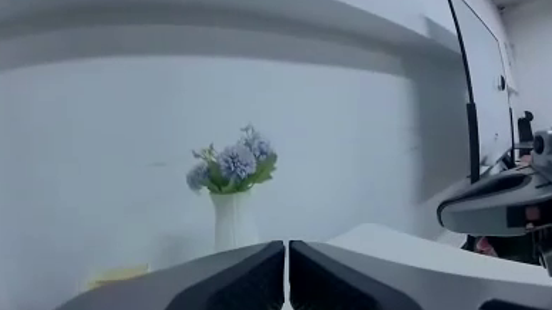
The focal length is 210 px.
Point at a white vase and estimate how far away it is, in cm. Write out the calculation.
Pixel: (236, 229)
Opposite edges: (216, 222), (253, 219)
Apparent size = √((253 - 216)² + (222 - 219)²) = 37 px
Actual size ≈ 6.8 cm
Depth = focal length × actual size / apparent size = 210 × 6.8 / 37 = 38.6 cm
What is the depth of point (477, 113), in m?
0.748
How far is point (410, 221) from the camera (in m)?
0.994
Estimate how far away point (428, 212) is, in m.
1.092
